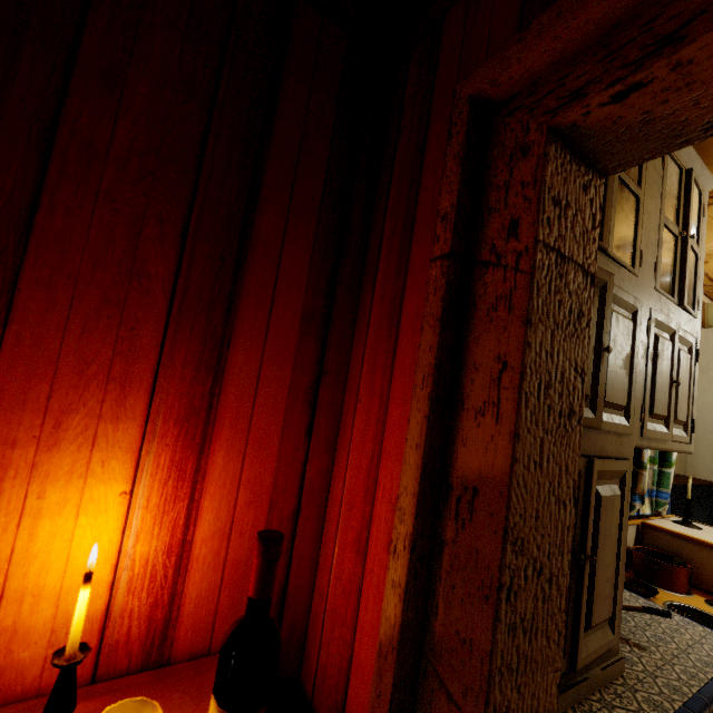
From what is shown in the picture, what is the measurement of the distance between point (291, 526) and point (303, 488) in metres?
0.12

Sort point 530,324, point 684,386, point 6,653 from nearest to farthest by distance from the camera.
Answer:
point 530,324 < point 6,653 < point 684,386

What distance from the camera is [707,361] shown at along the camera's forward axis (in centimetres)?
266

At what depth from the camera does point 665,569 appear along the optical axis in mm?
1985

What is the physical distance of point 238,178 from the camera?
1.03 metres

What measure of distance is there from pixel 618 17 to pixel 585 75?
0.08 metres

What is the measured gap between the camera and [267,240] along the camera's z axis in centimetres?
107

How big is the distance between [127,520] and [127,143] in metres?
0.93

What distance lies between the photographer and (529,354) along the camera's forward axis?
2.04 feet

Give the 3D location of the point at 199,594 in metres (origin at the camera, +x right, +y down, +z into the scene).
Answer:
(-0.42, 0.64, 0.97)

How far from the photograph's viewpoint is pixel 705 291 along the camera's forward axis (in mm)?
3117

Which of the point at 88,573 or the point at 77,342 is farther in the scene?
the point at 77,342

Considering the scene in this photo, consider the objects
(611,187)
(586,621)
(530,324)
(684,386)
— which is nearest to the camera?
(530,324)

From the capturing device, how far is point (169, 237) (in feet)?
3.05

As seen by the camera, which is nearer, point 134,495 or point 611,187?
point 134,495

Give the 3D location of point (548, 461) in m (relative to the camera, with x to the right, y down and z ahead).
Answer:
(0.35, 0.19, 0.65)

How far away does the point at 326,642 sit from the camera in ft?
3.40

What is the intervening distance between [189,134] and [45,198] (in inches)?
15.1

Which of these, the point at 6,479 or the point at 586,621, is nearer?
the point at 6,479

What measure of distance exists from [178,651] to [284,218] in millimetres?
1234

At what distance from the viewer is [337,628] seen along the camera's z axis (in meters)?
1.01

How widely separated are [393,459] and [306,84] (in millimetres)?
1188

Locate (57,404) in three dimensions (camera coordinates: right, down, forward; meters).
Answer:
(-0.68, 0.11, 0.81)
